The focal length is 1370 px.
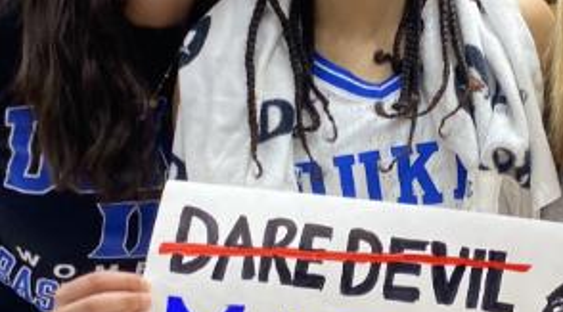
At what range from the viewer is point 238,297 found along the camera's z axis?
149cm

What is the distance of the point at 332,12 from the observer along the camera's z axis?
160cm

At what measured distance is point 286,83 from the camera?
154 cm

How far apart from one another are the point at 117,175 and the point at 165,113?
11 centimetres

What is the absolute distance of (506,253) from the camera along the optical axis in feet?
4.75

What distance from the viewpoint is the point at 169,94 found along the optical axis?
166cm

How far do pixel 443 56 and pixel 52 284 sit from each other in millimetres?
531

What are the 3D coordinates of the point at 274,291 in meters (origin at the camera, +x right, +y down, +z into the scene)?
(-0.01, 0.15, 1.48)

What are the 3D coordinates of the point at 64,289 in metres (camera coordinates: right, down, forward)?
(-0.22, 0.14, 1.45)

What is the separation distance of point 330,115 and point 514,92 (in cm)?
21

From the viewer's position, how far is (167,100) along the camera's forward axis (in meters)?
1.66

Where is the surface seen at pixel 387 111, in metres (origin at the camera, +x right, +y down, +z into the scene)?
(0.12, -0.05, 1.50)

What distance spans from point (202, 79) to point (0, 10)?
26cm

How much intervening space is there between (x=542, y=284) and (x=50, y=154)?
0.58 meters

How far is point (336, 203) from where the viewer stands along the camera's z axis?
4.80ft

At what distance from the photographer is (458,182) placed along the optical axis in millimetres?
1504

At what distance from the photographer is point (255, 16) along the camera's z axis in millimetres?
1575

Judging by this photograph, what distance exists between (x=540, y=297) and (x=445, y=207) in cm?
14
